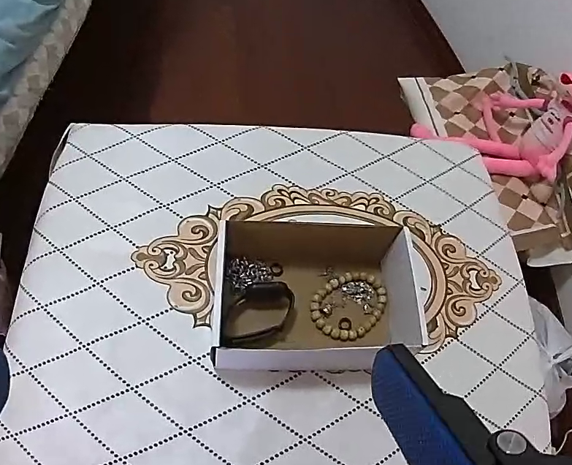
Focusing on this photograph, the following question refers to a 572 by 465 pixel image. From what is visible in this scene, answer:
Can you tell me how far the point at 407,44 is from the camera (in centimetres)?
150.7

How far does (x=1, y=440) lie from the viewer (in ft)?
1.036

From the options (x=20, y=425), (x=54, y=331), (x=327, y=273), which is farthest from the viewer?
(x=327, y=273)

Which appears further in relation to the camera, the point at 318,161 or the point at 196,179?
the point at 318,161

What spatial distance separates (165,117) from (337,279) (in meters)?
0.870

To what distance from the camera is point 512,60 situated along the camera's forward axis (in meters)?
1.056

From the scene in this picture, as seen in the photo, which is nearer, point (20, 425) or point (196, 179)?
point (20, 425)

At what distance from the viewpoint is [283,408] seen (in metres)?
0.383

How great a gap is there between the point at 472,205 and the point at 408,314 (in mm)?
222

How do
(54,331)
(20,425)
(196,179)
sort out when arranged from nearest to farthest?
(20,425), (54,331), (196,179)

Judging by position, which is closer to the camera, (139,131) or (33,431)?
(33,431)

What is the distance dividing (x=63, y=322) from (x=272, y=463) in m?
0.238

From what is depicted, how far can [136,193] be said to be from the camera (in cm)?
48.1

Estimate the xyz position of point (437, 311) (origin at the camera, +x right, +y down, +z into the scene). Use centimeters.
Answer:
(16.5, 8.3, 45.6)

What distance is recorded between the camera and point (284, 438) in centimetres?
36.9

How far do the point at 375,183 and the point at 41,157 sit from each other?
89.3cm

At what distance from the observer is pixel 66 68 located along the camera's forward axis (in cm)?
121.5

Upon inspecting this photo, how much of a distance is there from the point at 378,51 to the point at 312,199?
3.775ft

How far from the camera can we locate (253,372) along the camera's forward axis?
39.6 centimetres

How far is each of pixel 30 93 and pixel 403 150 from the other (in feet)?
1.816

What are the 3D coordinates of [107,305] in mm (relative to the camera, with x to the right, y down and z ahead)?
(-171, 72, 406)

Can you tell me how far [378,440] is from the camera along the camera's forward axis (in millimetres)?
377

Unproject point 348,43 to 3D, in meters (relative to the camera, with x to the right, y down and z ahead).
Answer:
(0.240, -0.643, 1.454)
